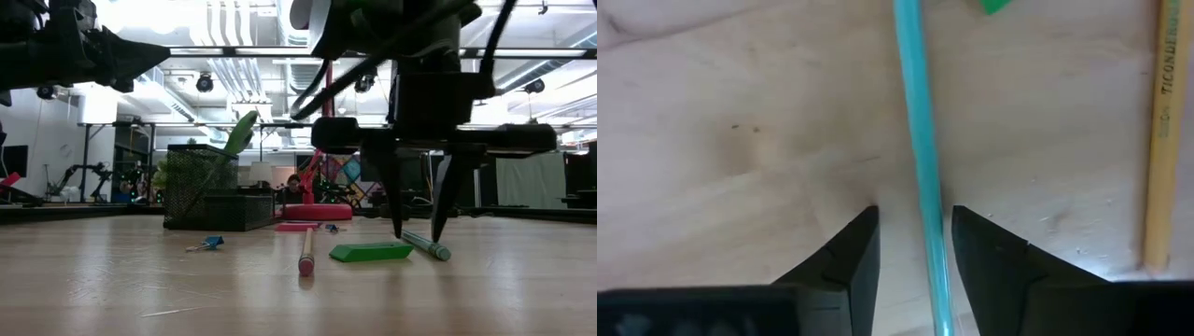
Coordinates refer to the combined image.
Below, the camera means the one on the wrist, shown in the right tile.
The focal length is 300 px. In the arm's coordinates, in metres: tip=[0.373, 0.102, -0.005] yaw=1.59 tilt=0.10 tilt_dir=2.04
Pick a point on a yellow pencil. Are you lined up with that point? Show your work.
Yellow pencil: at (1163, 132)
Spot straight below the gripper: (922, 216)
Error right in the image ≈ 0.086 m
Error up in the image ≈ 0.030 m
Image right, in the arm's axes = (cos(yaw), sin(yaw)) = (cos(1.59), sin(1.59)) = (-0.019, 1.000)
Image up, in the arm's axes = (-sin(yaw), cos(yaw)) = (-1.000, -0.019)
Move = error right × image right + error up × image up = 0.086 × (-0.019, 1.000) + 0.030 × (-1.000, -0.019) = (-0.032, 0.085) m
New position = tip + move = (0.373, 0.102) + (-0.032, 0.085) = (0.341, 0.187) m
Length of the move = √((-0.032)² + 0.085²) = 0.091 m
Lined up (within 0.02 m)? 0.091 ≥ 0.02, so no
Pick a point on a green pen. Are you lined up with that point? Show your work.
Green pen: at (922, 140)
Spot straight below the gripper: (922, 216)
Error right in the image ≈ 0.000 m
Error up in the image ≈ 0.029 m
Image right, in the arm's axes = (cos(yaw), sin(yaw)) = (cos(1.59), sin(1.59)) = (-0.019, 1.000)
Image up, in the arm's axes = (-sin(yaw), cos(yaw)) = (-1.000, -0.019)
Move = error right × image right + error up × image up = 0.000 × (-0.019, 1.000) + 0.029 × (-1.000, -0.019) = (-0.029, -0.001) m
New position = tip + move = (0.373, 0.102) + (-0.029, -0.001) = (0.344, 0.101) m
Length of the move = √((-0.029)² + (-0.001)²) = 0.029 m
Lined up (within 0.02 m)? 0.029 ≥ 0.02, so no
